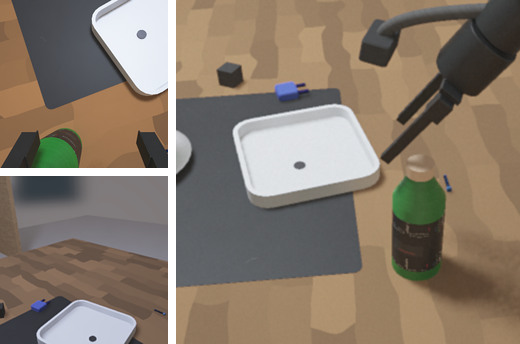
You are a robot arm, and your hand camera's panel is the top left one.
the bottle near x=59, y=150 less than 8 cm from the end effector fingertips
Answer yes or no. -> Yes.
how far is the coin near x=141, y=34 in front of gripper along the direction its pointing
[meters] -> 0.207 m more.
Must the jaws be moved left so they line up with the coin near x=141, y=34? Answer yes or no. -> No.
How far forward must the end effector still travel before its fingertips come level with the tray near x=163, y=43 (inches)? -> 7.8 in forward.
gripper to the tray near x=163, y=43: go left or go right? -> Right.
